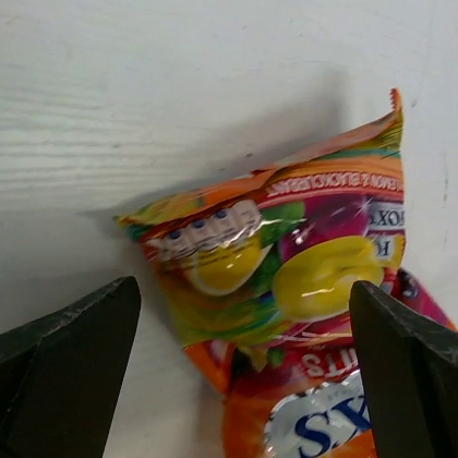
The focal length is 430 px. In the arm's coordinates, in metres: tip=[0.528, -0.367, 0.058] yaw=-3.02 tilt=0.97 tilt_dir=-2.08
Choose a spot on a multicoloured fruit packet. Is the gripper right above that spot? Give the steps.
Multicoloured fruit packet: at (277, 248)
Going straight down, the gripper lands at: (242, 288)
Error right in the picture ≈ 0.013 m
Error up in the picture ≈ 0.014 m
Picture right, in the arm's axes = (cos(yaw), sin(yaw)) = (cos(-3.02), sin(-3.02)) = (-0.993, -0.121)
Picture up, in the arm's axes = (-sin(yaw), cos(yaw)) = (0.121, -0.993)
Move = error right × picture right + error up × picture up = 0.013 × (-0.993, -0.121) + 0.014 × (0.121, -0.993) = (-0.011, -0.015) m
Goal = tip + move = (0.528, -0.367) + (-0.011, -0.015) = (0.517, -0.382) m
Length of the move = √((-0.011)² + (-0.015)²) = 0.019 m
Lined up (within 0.02 m)? 0.019 < 0.02, so yes
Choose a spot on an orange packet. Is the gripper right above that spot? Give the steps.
Orange packet: at (321, 433)
Going straight down, the gripper lands at: (242, 288)
Error right in the picture ≈ 0.028 m
Error up in the picture ≈ -0.061 m
Picture right, in the arm's axes = (cos(yaw), sin(yaw)) = (cos(-3.02), sin(-3.02)) = (-0.993, -0.121)
Picture up, in the arm's axes = (-sin(yaw), cos(yaw)) = (0.121, -0.993)
Move = error right × picture right + error up × picture up = 0.028 × (-0.993, -0.121) + (-0.061) × (0.121, -0.993) = (-0.035, 0.057) m
Goal = tip + move = (0.528, -0.367) + (-0.035, 0.057) = (0.493, -0.310) m
Length of the move = √((-0.035)² + 0.057²) = 0.067 m
Lined up (within 0.02 m)? 0.067 ≥ 0.02, so no
